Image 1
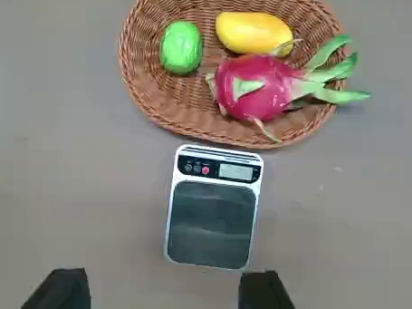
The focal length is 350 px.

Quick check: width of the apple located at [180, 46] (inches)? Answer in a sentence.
The true width of the apple located at [180, 46] is 2.5 inches.

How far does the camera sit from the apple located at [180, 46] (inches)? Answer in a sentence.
The apple located at [180, 46] sits 20.1 inches from the camera.

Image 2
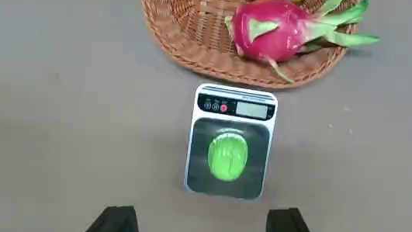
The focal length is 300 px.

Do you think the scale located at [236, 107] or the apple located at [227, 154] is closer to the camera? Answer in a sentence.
Comparing the scale located at [236, 107] with the apple located at [227, 154], the nearer to the camera is the apple.

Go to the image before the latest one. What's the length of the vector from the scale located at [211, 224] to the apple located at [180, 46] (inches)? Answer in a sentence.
Between the scale located at [211, 224] and the apple located at [180, 46], the distance is 11.4 inches.

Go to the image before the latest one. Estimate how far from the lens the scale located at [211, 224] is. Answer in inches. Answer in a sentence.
The camera is separated from the scale located at [211, 224] by 23.3 inches.

